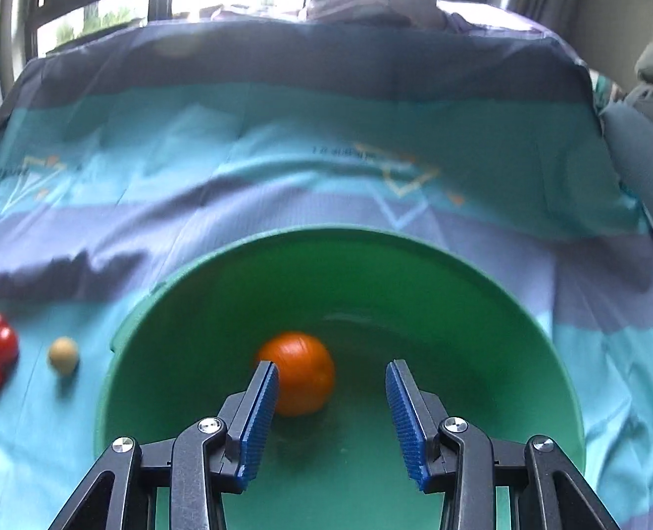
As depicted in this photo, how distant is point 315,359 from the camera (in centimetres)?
14.6

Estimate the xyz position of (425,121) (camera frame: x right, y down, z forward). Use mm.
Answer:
(160, -240, 450)

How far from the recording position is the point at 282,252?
159 millimetres

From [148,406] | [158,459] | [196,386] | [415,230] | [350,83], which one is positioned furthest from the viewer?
[350,83]

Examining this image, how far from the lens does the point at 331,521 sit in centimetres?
12.2

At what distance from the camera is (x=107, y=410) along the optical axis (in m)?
0.087

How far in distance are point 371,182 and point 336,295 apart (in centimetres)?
23.4

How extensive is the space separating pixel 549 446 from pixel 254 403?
0.294 ft

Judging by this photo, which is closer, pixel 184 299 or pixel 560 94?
pixel 184 299

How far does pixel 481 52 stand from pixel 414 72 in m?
0.120

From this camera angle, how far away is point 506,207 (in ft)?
1.337

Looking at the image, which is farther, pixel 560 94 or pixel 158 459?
pixel 560 94

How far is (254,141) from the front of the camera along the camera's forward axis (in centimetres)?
40.8

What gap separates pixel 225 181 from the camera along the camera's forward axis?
0.999ft

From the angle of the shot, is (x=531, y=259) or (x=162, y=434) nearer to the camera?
(x=162, y=434)

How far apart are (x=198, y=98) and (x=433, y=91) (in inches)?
14.90

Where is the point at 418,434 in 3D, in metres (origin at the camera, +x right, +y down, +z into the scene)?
(0.025, 0.046, 0.071)

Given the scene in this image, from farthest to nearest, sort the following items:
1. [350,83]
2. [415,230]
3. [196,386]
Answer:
[350,83] → [415,230] → [196,386]

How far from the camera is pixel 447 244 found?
314mm

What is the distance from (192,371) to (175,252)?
105 mm

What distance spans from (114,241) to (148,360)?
0.154 metres

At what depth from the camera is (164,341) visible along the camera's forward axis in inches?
5.03

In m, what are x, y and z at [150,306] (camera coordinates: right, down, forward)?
(-0.079, 0.017, 0.120)
